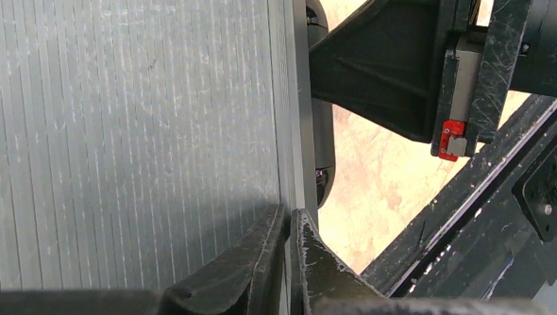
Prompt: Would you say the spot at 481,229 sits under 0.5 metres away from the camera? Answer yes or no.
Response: yes

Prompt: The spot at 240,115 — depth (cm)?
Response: 14.5 centimetres, roughly.

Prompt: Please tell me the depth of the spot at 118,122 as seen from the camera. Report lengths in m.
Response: 0.131 metres or so.

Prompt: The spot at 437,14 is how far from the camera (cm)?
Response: 14.1 centimetres.

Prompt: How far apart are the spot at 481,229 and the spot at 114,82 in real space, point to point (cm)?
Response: Roughly 32.1 centimetres.

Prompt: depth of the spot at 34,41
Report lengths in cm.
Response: It's 12.0 centimetres away.

